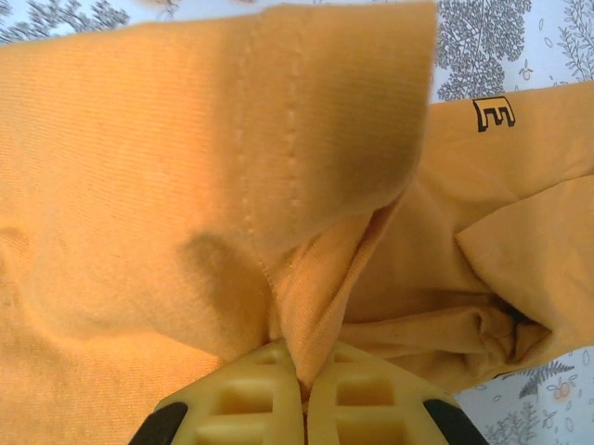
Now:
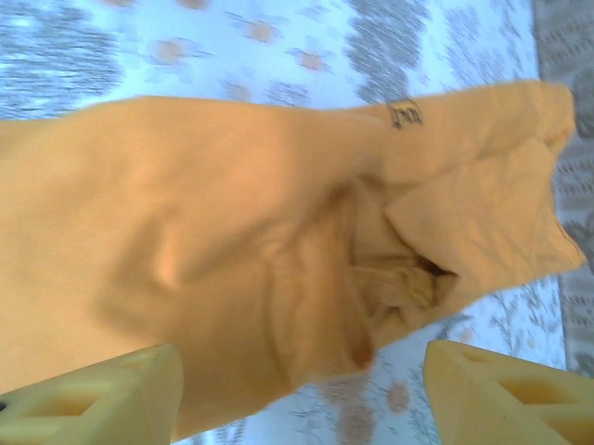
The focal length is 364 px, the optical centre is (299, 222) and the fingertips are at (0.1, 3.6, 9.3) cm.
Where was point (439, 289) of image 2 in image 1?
[519, 340]
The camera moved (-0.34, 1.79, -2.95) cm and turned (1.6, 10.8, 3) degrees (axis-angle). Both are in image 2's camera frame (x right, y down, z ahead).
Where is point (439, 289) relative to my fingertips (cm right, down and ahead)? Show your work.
Same point in image 1: (519, 340)
Lens distortion: small
Corrected for the turn = (519, 340) rotated by (-1.6, -10.8, -3) degrees = (441, 331)
Parallax in y = 331 - 289 = 42 px
Pixels from centre = 331 - 222 = 109 px
Depth = (focal length · move down - pixels from centre · move ahead) / parallax = (364 · 1.79 - 109 · (-2.95)) / 42 = (651.56 - (-321.55)) / 42 = 973.11 / 42 = 23.2 cm
Right of the camera = (x - centre x) · depth / focal length = (439 - 299) · 23.2 / 364 = 8.9 cm
Down from the camera = (y - centre y) · depth / focal length = (289 - 222) · 23.2 / 364 = 4.3 cm
From the fingertips = (right, down, depth) - fingertips = (8.9, 4.3, 23.2) - (0.1, 3.6, 9.3) = (8.8, 0.7, 13.9) cm
Between the fingers? no
